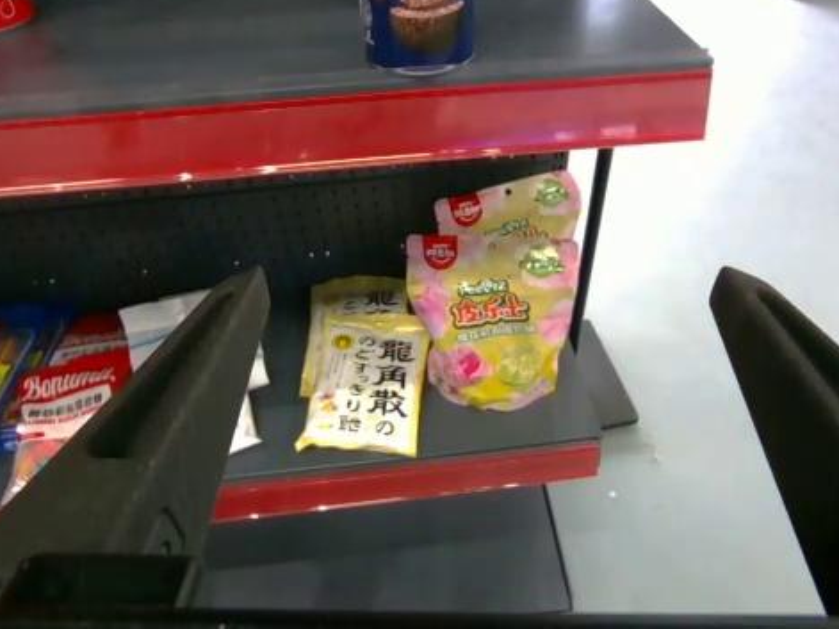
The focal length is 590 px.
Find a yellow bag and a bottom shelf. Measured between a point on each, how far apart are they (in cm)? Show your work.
Yellow bag: at (366, 360), depth ≈ 69.9 cm
Bottom shelf: at (408, 467), depth ≈ 63.6 cm
Offset across the image ≈ 12.3 cm
Depth offset = 69.9 − 63.6 = 6.3 cm
Distance = √(offset across the image² + depth offset²) = √(12.3² + 6.3²) = 13.8 cm
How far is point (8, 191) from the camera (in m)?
0.327
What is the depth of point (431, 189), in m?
0.761
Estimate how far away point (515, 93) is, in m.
0.332
